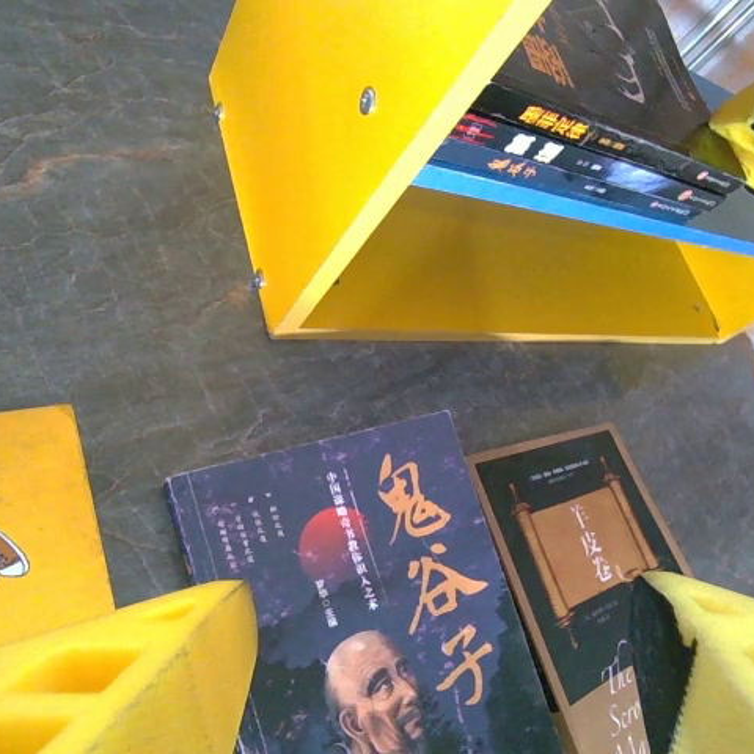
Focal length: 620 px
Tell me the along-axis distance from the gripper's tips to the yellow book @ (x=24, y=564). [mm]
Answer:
Approx. 98 millimeters.
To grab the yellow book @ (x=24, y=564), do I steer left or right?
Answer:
It's left for the yellow book @ (x=24, y=564).
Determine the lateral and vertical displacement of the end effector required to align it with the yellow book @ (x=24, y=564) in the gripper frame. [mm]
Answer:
You'd move 152 millimeters left and 85 millimeters down.
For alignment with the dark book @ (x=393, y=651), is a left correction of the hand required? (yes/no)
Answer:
yes
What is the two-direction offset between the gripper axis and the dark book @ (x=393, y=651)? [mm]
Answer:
It's 23 millimeters left and 165 millimeters down in the gripper's frame.
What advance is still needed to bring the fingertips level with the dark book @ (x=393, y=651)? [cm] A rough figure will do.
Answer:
13 centimeters along the approach axis.
